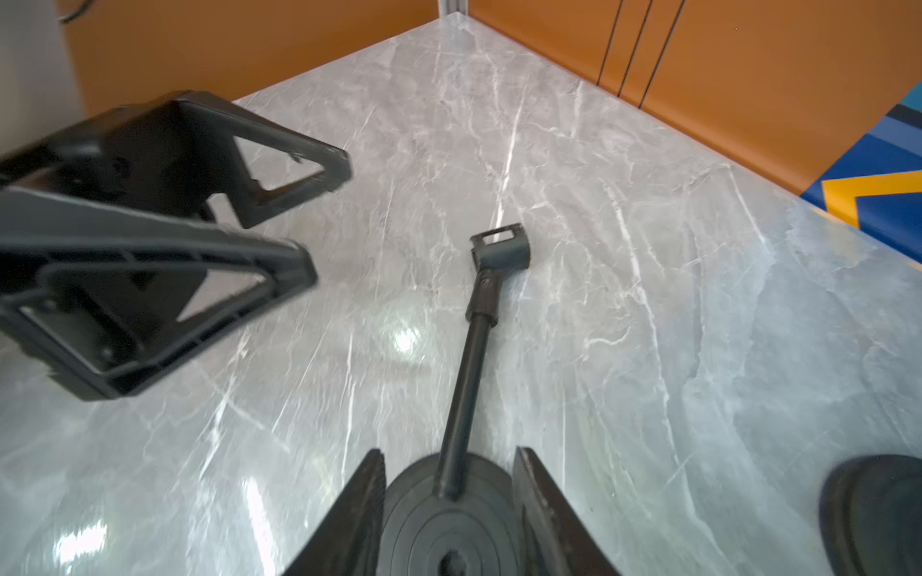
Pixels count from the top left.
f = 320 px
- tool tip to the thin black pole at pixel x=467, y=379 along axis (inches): 4
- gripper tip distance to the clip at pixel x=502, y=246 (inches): 8
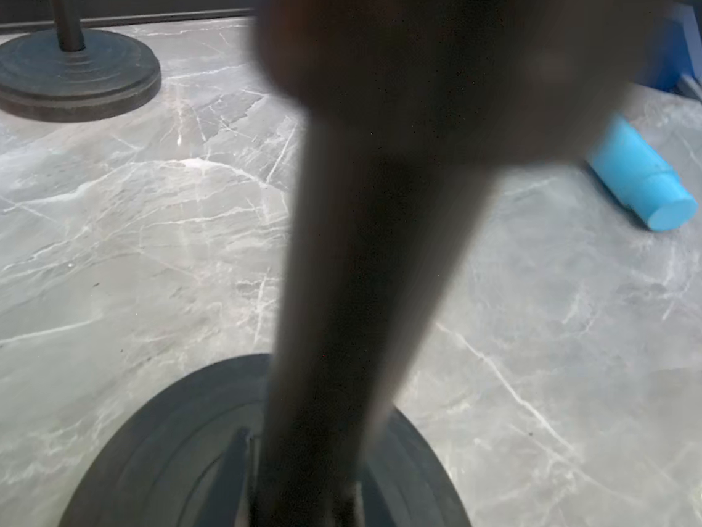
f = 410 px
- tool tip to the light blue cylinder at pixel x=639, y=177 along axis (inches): 7
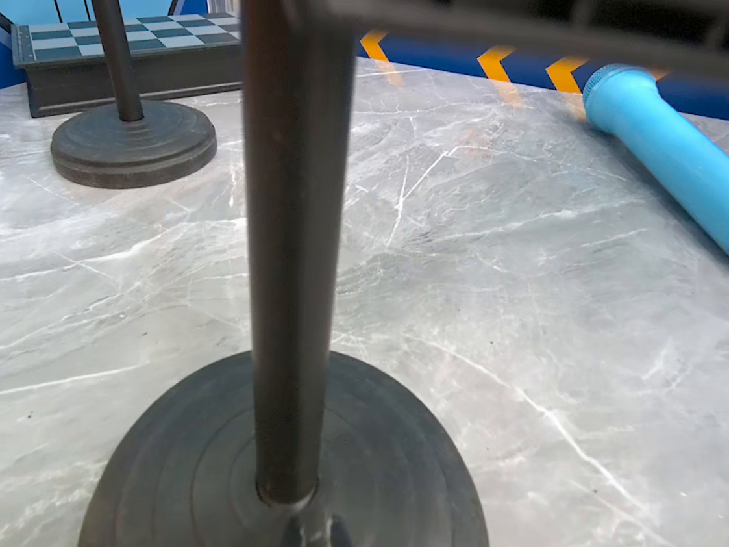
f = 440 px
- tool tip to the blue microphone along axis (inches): 8
